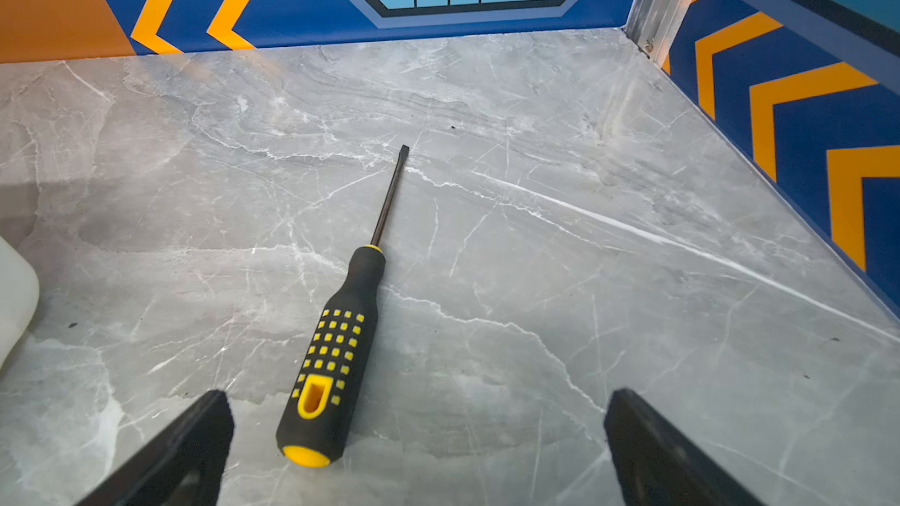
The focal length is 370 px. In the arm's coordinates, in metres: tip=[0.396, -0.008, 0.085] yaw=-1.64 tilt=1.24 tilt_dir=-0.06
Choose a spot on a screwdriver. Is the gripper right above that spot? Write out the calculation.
Screwdriver: pixel (317, 414)
Going straight down, the gripper lands at: (428, 472)
Gap right in the image ≈ -0.040 m
Gap up in the image ≈ 0.012 m
Image right, in the arm's axes = (cos(yaw), sin(yaw)) = (cos(-1.64), sin(-1.64)) = (-0.069, -0.998)
Image up, in the arm's axes = (-sin(yaw), cos(yaw)) = (0.998, -0.069)
Move = gap right × image right + gap up × image up = -0.040 × (-0.069, -0.998) + 0.012 × (0.998, -0.069) = (0.015, 0.039) m
New position = tip + move = (0.396, -0.008) + (0.015, 0.039) = (0.411, 0.031) m
Length of the move = √(0.015² + 0.039²) = 0.042 m
Lined up (within 0.02 m)? 0.042 ≥ 0.02, so no
